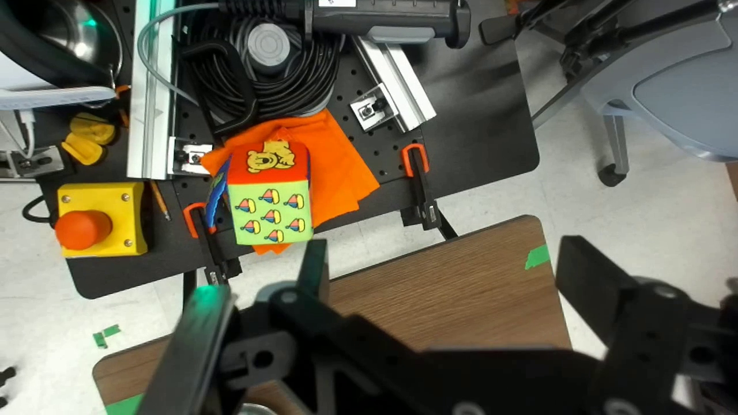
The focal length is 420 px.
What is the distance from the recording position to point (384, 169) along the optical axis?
21.46 inches

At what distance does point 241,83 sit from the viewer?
1.500 ft

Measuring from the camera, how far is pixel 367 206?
550mm

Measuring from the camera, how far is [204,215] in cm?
50.4

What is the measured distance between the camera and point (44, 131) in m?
0.47

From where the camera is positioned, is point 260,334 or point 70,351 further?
point 70,351

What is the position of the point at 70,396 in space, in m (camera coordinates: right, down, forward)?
(-0.821, 0.512, 1.155)

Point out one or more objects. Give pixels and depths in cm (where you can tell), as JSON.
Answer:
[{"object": "pan", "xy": [255, 410]}, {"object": "red button", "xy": [83, 230], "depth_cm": 43.0}, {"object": "soft toy cube", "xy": [270, 196], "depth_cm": 41.7}]

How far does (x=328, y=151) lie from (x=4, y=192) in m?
1.08

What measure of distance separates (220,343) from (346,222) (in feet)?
1.49

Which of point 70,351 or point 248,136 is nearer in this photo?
point 248,136

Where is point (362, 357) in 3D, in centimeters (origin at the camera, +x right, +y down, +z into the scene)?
(-0.2, 2.9, 8.4)

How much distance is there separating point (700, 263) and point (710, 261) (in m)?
0.04

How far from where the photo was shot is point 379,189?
549mm

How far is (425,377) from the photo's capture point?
7.7cm

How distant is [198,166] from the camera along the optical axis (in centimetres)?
49.2

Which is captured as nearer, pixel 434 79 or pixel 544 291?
pixel 434 79

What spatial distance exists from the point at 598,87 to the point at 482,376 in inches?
35.56
